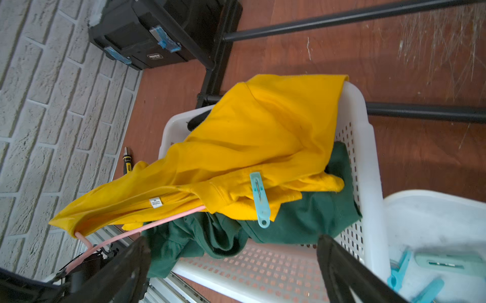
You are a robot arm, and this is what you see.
Q: What are the coordinates, in centimeters, of the teal clothespin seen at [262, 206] in a camera-centered frame with axes x right, y up, z backward?
A: (3.1, -6.1, -19.2)
